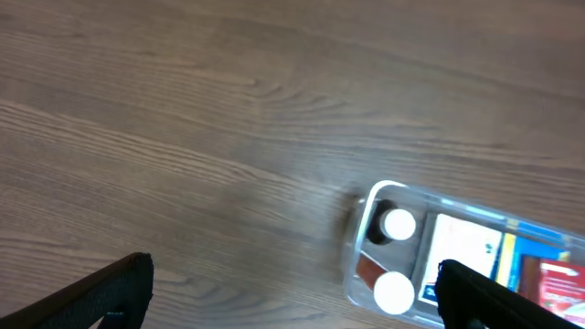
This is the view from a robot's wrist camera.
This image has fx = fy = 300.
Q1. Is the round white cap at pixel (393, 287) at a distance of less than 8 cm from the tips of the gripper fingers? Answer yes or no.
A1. No

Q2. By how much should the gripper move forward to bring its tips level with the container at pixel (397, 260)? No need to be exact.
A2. 23 cm

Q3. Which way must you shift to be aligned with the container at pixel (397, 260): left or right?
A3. Right

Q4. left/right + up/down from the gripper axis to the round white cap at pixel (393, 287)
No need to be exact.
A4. Right by 9 cm, then down by 13 cm

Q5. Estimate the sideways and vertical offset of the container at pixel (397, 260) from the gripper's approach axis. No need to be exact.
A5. Right by 14 cm, then down by 22 cm

